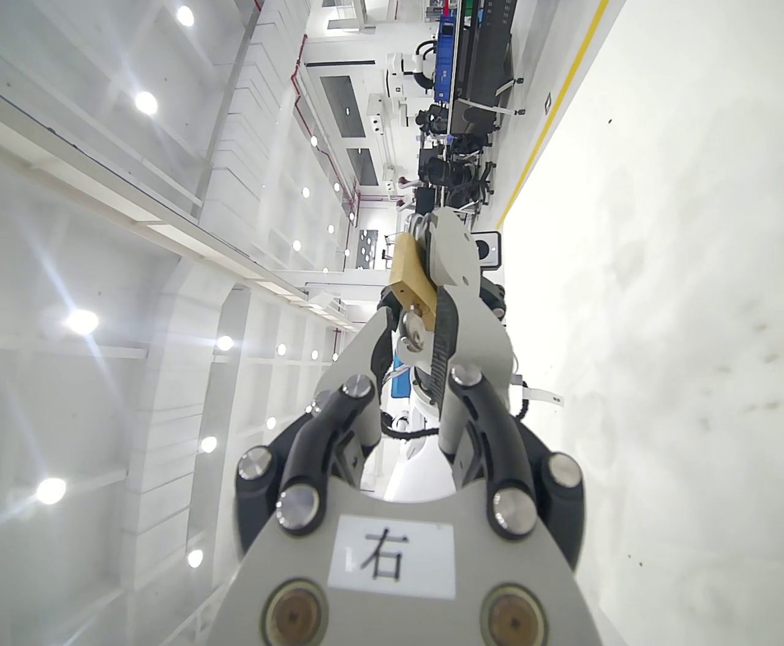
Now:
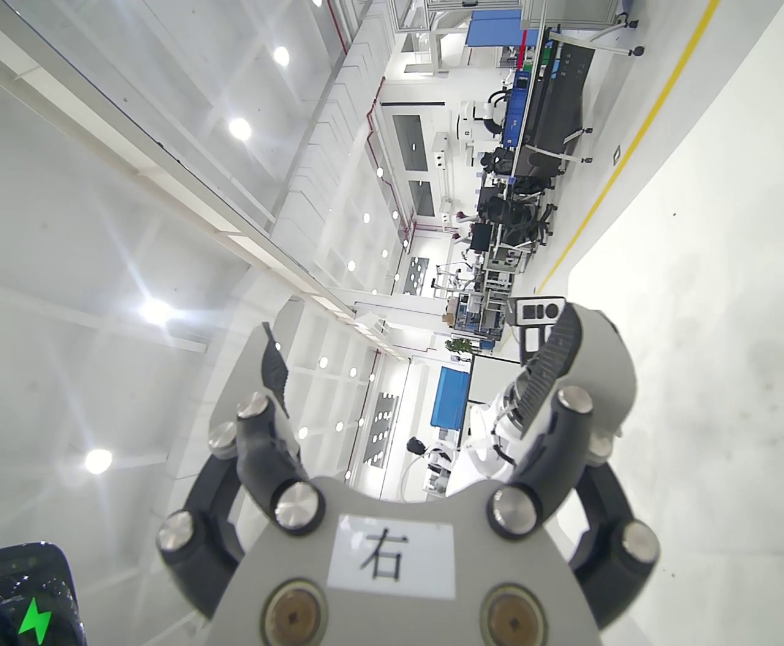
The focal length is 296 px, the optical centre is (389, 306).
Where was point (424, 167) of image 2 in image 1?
[361, 133]
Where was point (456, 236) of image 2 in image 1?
[400, 203]
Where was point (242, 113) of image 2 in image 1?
[147, 85]
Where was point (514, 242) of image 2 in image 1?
[458, 204]
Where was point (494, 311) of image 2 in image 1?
hidden
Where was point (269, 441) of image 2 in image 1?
on the gripper
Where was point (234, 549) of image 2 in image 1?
on the gripper
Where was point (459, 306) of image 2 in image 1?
hidden
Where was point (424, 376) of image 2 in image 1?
hidden
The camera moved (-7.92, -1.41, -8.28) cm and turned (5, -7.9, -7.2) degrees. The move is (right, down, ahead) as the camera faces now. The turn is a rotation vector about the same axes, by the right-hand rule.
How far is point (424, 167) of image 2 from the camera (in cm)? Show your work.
In image 1: (361, 133)
Lens distortion: small
Without the rotation = (361, 133) rotated by (-5, 7.9, 7.2) degrees = (422, 166)
Shift in x = 422 - 424 = -2 px, too small to triangulate
Depth by eye ~ 716.0 cm
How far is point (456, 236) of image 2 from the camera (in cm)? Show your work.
In image 1: (400, 203)
Lens distortion: small
Without the rotation = (400, 203) rotated by (-5, 7.9, 7.2) degrees = (452, 234)
Shift in x = 452 - 456 = -4 px, too small to triangulate
Depth by eye ~ 793.0 cm
